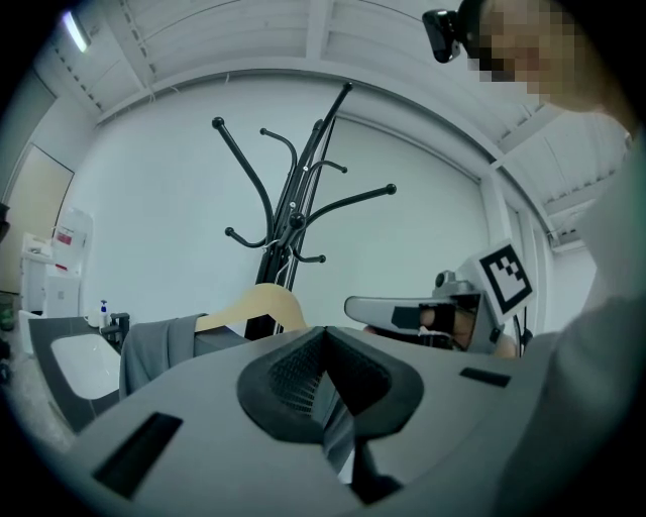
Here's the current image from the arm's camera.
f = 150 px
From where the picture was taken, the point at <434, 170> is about 39 inches away.
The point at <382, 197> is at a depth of 34 inches.
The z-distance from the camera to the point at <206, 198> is 22 inches.
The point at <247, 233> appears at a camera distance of 22 inches.
